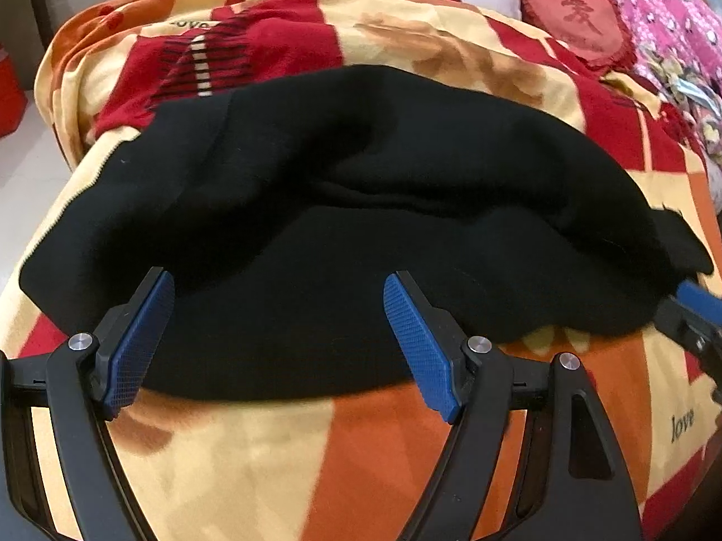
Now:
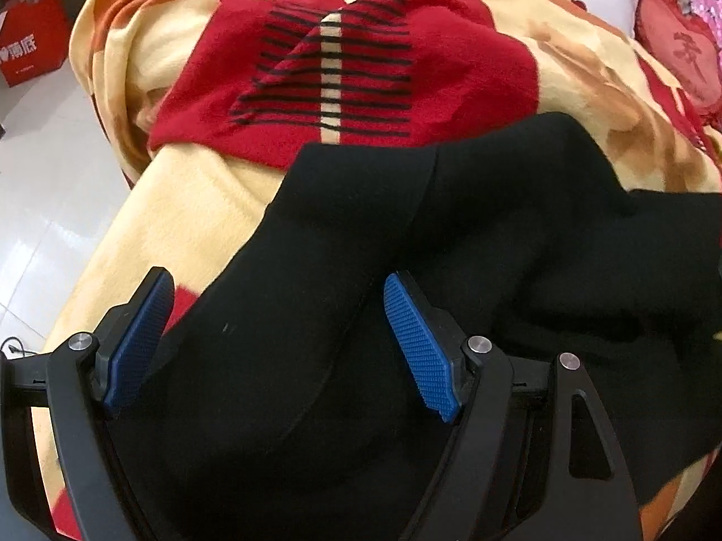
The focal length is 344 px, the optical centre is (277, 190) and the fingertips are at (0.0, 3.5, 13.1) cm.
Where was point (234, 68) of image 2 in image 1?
[145, 81]
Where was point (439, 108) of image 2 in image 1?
[270, 77]
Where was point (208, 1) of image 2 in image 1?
[132, 45]
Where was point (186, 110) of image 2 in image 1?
[116, 110]
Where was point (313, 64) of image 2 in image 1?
[190, 68]
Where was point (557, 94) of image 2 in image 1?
[354, 48]
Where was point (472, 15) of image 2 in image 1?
[301, 18]
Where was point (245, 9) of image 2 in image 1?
[149, 43]
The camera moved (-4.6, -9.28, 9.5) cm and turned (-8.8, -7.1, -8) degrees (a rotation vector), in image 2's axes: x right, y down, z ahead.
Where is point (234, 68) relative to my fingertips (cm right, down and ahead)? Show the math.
In image 1: (145, 81)
Lens distortion: too large to triangulate
Estimated depth ≈ 20.2 cm
Right of the camera ≈ -2.7 cm
Down from the camera ≈ -7.6 cm
Offset = (right, down, depth) − fingertips = (-2.7, -7.6, 20.2) − (0.0, 3.5, 13.1) = (-2.7, -11.1, 7.1) cm
If I closed now, would that point be between the fingertips? no
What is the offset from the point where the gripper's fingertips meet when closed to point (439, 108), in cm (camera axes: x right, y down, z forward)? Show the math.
In image 1: (270, 77)
Lens distortion: too large to triangulate
Estimated depth ≈ 17.8 cm
Right of the camera ≈ 9.3 cm
Down from the camera ≈ -4.7 cm
Offset = (right, down, depth) − fingertips = (9.3, -4.7, 17.8) − (0.0, 3.5, 13.1) = (9.3, -8.2, 4.7) cm
If I closed now, would that point be between the fingertips? no
